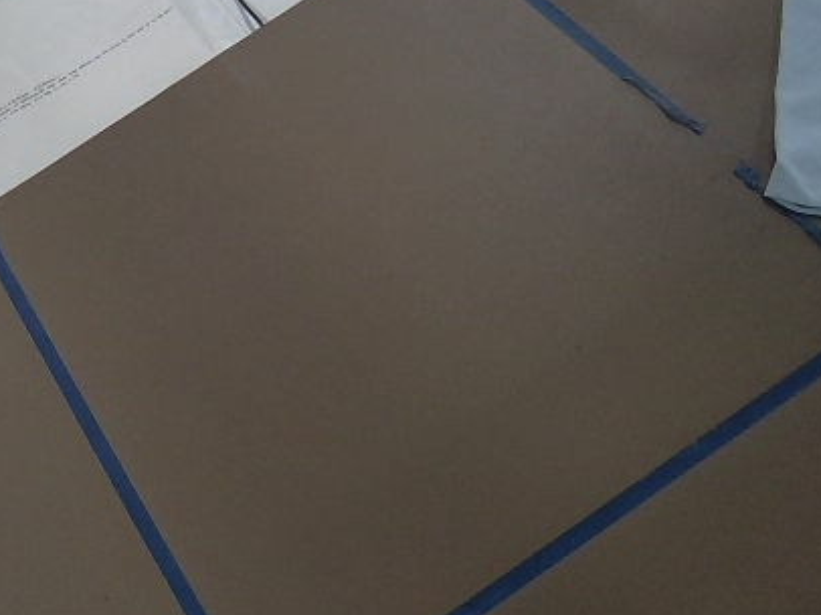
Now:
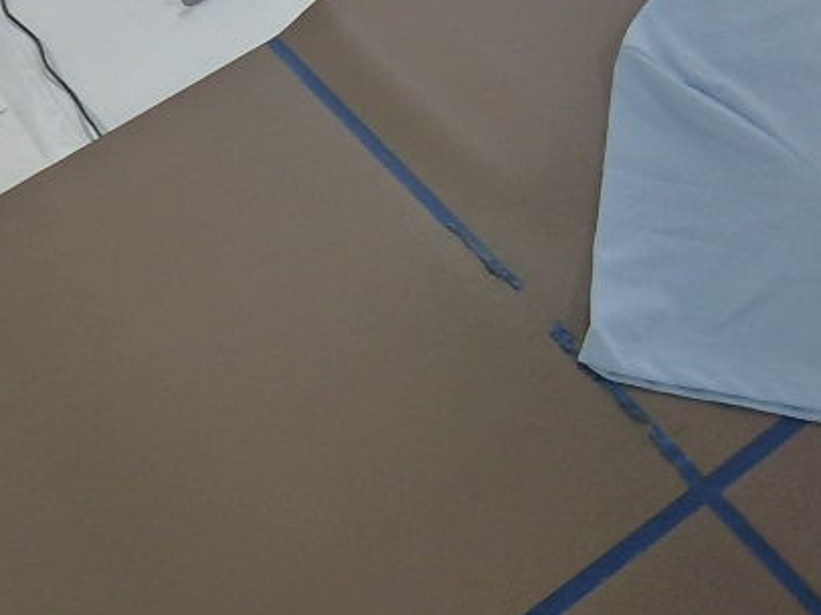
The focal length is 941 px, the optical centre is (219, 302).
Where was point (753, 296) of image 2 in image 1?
out of view
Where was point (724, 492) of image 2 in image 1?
out of view
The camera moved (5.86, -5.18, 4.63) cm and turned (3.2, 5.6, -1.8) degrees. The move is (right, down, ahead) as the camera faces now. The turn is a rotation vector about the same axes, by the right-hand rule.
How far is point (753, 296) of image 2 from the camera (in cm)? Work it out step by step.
In image 1: out of view, so can't triangulate
Estimated depth ≈ 50.7 cm
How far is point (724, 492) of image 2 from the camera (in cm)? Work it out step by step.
In image 1: out of view, so can't triangulate
Estimated depth ≈ 46.4 cm
